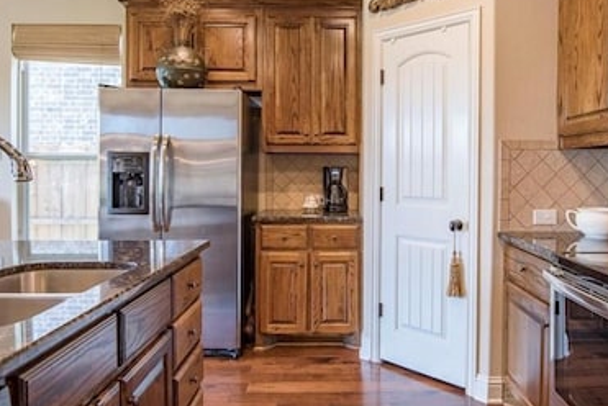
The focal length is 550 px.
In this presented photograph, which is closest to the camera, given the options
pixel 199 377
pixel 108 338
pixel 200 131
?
pixel 108 338

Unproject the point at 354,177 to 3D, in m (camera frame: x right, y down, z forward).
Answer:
(0.42, -0.21, 4.38)

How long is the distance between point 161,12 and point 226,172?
1436 mm

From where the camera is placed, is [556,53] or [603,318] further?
[556,53]

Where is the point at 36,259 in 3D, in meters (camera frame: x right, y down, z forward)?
(-0.90, 0.19, 1.96)

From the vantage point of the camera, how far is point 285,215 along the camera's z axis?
3.86 meters

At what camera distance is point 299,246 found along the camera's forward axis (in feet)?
12.2

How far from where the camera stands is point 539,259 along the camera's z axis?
229 centimetres

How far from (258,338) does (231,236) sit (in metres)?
0.76

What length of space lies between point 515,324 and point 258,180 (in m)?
2.29

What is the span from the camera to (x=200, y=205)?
3.63 metres

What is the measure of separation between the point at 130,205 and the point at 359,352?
1804mm

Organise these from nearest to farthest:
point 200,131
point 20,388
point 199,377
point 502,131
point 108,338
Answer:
point 20,388
point 108,338
point 199,377
point 502,131
point 200,131

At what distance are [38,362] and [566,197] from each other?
8.36 feet

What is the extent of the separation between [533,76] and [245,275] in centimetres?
226

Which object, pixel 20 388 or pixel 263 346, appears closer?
pixel 20 388

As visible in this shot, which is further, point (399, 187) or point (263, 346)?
point (263, 346)

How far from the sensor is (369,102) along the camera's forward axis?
11.1 feet

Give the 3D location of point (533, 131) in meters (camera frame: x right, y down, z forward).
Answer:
(1.21, -0.38, 2.78)

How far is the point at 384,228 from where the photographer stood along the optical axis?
3.33 metres

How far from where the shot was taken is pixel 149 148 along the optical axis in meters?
3.65

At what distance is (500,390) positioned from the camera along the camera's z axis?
278 centimetres

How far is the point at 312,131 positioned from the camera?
159 inches
